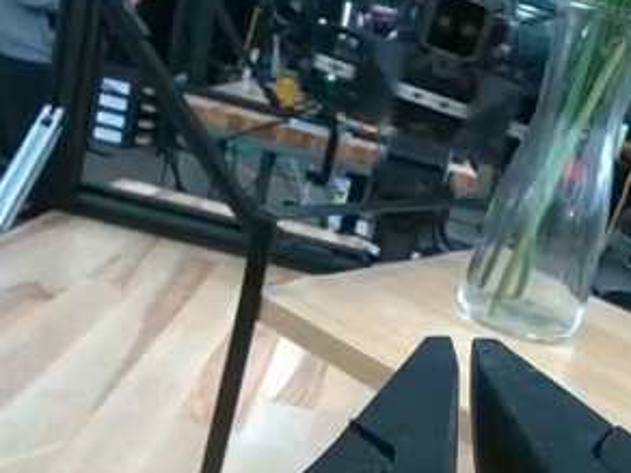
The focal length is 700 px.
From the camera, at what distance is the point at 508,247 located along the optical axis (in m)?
0.304

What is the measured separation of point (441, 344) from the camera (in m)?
0.102

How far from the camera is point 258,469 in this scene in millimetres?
418

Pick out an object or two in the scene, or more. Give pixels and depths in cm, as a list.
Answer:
- vase (556,195): 29.4 cm

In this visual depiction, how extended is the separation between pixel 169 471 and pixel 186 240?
39.3 cm

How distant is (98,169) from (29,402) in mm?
419

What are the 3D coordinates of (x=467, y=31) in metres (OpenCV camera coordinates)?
(0.105, -0.141, 0.476)

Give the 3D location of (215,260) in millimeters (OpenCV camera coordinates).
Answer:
(-98, 24, 729)

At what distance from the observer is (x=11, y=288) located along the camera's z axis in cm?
57.7

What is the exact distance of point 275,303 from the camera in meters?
0.280

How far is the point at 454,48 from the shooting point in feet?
1.571

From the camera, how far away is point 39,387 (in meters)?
0.455

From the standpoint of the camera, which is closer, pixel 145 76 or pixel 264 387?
pixel 264 387

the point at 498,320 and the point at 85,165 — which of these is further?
the point at 85,165

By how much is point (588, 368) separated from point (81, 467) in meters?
0.269

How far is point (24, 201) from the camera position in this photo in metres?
0.750

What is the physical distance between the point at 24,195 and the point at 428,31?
1.418 feet

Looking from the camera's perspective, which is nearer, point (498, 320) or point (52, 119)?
point (498, 320)
